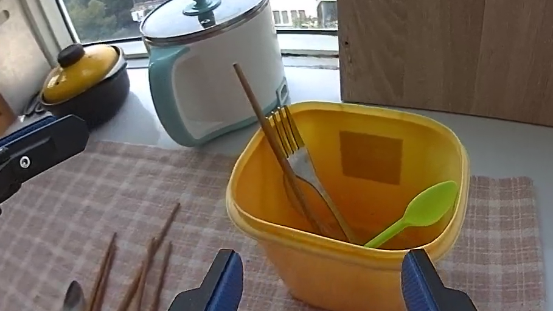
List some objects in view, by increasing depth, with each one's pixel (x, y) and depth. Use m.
1. green spoon: [430, 206]; 0.221 m
2. fork: [298, 157]; 0.283 m
3. black pot with yellow lid: [91, 83]; 0.476 m

